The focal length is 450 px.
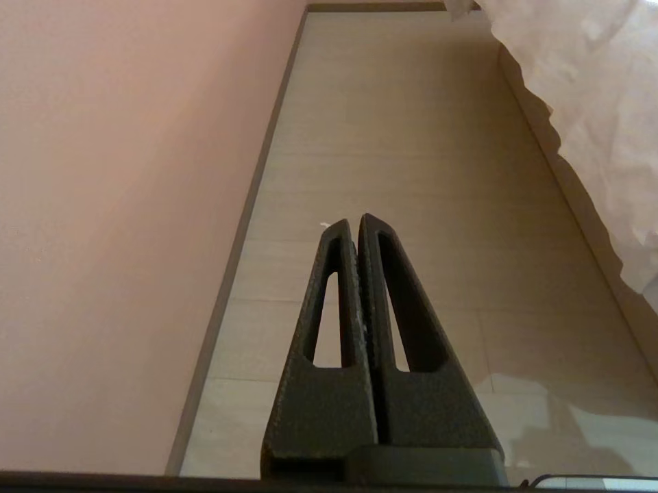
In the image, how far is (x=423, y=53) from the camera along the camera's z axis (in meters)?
1.971

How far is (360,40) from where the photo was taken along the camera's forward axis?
2084mm

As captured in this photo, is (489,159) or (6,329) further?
(489,159)

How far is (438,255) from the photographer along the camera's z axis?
1112 millimetres

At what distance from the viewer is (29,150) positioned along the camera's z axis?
397 millimetres

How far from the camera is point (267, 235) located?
1.165m

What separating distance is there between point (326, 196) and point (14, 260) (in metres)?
0.950

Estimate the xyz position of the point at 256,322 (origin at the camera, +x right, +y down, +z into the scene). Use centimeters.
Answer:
(-15.9, 16.8, 97.6)

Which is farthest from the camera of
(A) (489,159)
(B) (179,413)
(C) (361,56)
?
(C) (361,56)

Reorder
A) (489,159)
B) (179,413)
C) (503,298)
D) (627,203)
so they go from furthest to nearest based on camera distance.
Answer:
(489,159), (503,298), (179,413), (627,203)

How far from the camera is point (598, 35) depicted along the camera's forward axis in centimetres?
66.4

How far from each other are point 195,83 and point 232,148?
0.259 meters

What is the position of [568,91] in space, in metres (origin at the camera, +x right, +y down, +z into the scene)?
(0.367, -0.238, 0.695)

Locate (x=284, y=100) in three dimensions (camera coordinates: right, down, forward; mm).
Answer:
(-167, -551, 1688)

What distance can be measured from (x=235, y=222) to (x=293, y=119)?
2.100 ft

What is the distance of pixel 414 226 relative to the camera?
118.7 centimetres

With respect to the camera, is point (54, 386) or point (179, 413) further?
point (179, 413)

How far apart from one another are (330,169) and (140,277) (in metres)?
0.845

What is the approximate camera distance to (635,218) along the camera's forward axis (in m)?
0.473

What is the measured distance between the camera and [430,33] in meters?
2.134

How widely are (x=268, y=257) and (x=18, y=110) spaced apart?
754 mm

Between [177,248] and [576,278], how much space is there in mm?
888

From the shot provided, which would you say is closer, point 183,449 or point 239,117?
point 183,449
